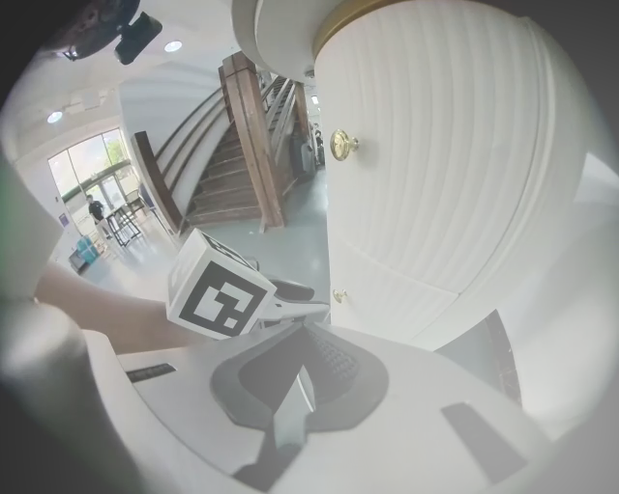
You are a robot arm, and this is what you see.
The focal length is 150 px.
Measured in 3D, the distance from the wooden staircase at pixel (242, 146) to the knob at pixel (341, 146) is 98.2 cm.
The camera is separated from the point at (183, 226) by 139.0 cm.
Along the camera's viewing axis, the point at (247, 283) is 11.2 cm out.
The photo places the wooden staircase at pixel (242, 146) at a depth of 76.4 cm.
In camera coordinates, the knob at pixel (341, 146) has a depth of 10.3 cm.
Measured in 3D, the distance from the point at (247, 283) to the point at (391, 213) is 13.3 cm.
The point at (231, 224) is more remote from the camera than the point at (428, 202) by 124.5 cm.
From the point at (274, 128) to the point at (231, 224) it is 103.2 cm.
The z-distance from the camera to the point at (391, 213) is 11.2 cm.
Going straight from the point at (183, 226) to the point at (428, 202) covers 204.0 cm.
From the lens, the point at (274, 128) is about 115.5 cm away.
